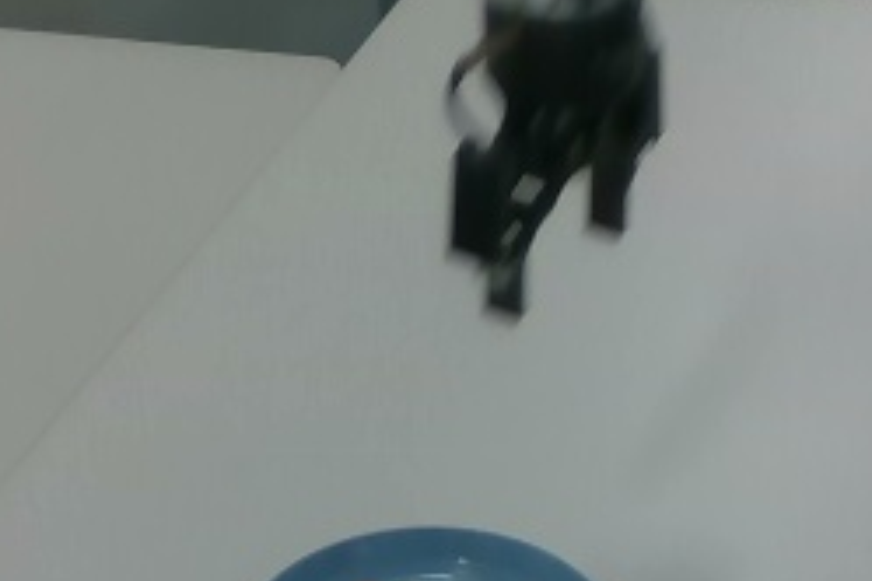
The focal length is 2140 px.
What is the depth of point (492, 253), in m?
1.006
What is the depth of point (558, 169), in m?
1.014
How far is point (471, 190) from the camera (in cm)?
99.9
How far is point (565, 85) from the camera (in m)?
0.978
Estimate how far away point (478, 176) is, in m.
0.991
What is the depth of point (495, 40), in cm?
98.5
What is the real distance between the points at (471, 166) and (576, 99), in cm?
5.6
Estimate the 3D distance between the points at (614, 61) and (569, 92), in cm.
2.5
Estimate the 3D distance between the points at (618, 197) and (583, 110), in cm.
8.4
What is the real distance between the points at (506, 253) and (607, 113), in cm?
8.3
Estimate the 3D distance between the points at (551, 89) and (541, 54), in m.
0.018
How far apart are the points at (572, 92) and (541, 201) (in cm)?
5.7
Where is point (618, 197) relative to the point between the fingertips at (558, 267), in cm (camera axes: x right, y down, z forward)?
3.1, -3.7, 0.7
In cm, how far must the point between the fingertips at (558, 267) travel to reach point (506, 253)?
7.0
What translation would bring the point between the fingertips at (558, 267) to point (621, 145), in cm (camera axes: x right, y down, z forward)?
2.7, -5.6, -3.5
